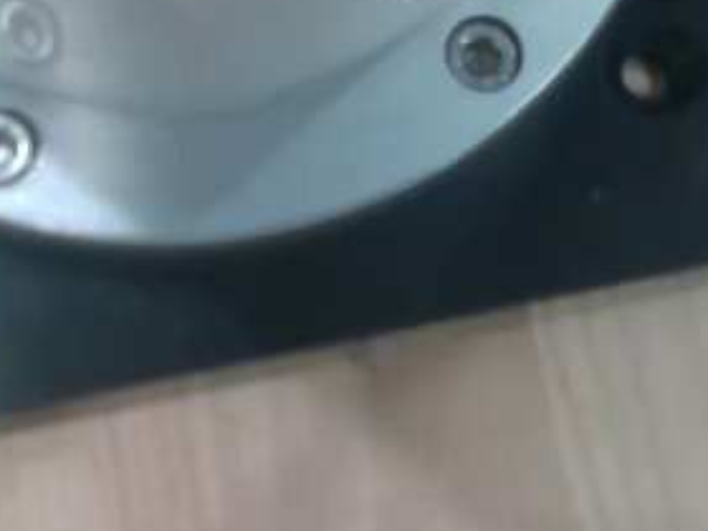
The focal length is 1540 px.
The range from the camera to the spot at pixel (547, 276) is 7.0 in.
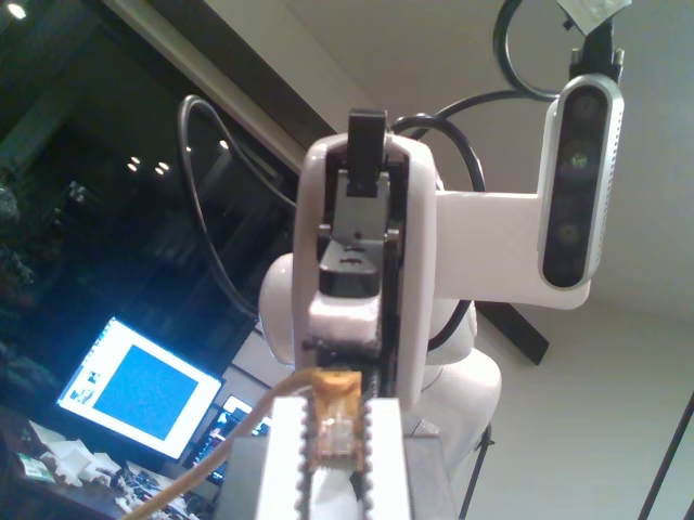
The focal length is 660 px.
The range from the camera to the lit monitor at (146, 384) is 78.5 in.
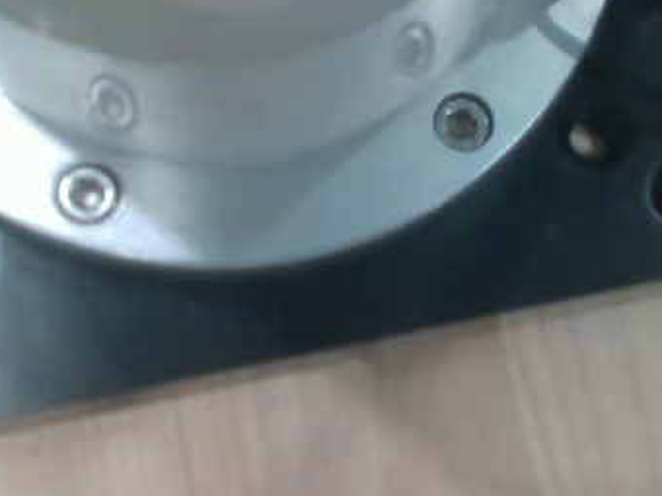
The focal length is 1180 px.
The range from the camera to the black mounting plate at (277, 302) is 7.0 in.
